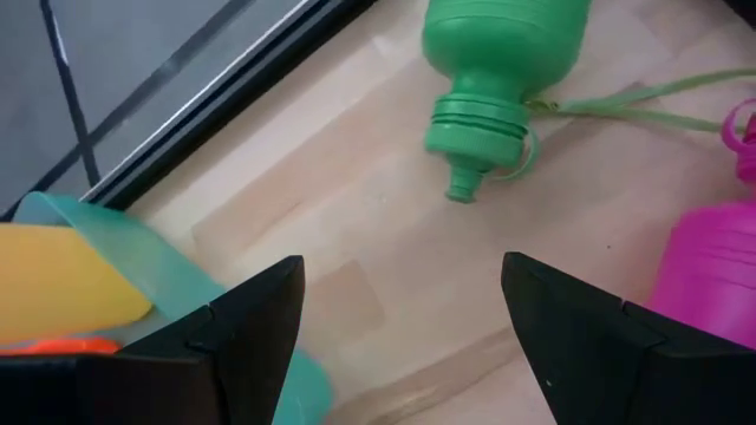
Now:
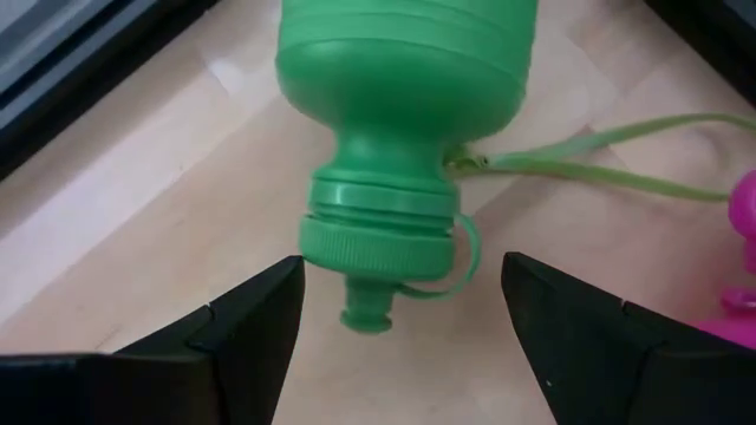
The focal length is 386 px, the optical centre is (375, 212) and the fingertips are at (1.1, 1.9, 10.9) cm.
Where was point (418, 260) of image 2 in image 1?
[497, 148]
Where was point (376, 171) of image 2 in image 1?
[476, 94]
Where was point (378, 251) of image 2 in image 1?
[473, 139]
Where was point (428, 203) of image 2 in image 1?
[507, 114]
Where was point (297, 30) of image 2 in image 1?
[436, 12]
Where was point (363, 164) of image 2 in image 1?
[469, 90]
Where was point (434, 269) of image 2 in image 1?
[506, 155]
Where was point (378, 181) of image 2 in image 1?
[477, 99]
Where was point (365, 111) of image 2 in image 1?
[472, 59]
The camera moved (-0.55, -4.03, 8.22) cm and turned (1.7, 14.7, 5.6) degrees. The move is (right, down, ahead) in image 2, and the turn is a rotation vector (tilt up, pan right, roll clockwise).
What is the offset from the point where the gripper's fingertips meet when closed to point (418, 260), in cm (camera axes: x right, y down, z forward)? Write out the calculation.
In image 1: (497, 148)
Lens distortion: small
With the camera's turn undone = (497, 148) rotated by (-1.7, -14.7, -5.6) degrees = (388, 156)
Shift in y = 156 - 260 = -104 px
Pixels from centre = 156 - 212 = -56 px
Depth = (focal length · move down - pixels from centre · move ahead) / shift = (386 · (-4.03) - (-56) · 8.22) / (-104) = (-1555.58 - (-460.32)) / (-104) = -1095.26 / (-104) = 10.5 cm
Right of the camera = (x - centre x) · depth / focal length = (418 - 375) · 10.5 / 386 = 1.2 cm
Down from the camera = (y - centre y) · depth / focal length = (260 - 212) · 10.5 / 386 = 1.3 cm
Offset = (right, down, depth) - fingertips = (1.2, 1.3, 10.5) - (1.1, 1.9, 10.9) = (0.1, -0.6, -0.4) cm
If I closed now, would that point be between the fingertips? yes
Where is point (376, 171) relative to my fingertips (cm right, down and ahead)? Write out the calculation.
In image 1: (476, 94)
Lens distortion: small
With the camera's turn undone = (476, 94) rotated by (-1.7, -14.7, -5.6) degrees = (364, 105)
Shift in y = 105 - 171 = -66 px
Pixels from centre = 105 - 212 = -107 px
Depth = (focal length · move down - pixels from centre · move ahead) / shift = (386 · (-4.03) - (-107) · 8.22) / (-66) = (-1555.58 - (-879.54)) / (-66) = -676.04 / (-66) = 10.2 cm
Right of the camera = (x - centre x) · depth / focal length = (376 - 375) · 10.2 / 386 = 0.0 cm
Down from the camera = (y - centre y) · depth / focal length = (171 - 212) · 10.2 / 386 = -1.1 cm
Offset = (right, down, depth) - fingertips = (0.0, -1.1, 10.2) - (1.1, 1.9, 10.9) = (-1.1, -3.0, -0.7) cm
If I closed now, would that point be between the fingertips? no
